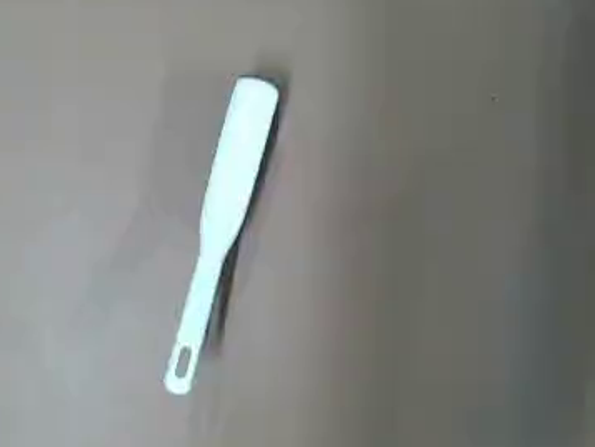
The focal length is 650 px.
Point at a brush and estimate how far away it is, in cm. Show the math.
Location: (230, 189)
Endpoints: (177, 394), (259, 78)
Span in pixels = sqrt((259 - 177)^2 + (394 - 78)^2) = 326 px
Real span: about 27.8 cm
Distance = focal length * real span / span in pixels = 650 * 27.8 / 326 = 55.4 cm
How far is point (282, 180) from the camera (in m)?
0.603
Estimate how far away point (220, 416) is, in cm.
63.9
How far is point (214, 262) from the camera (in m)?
0.574
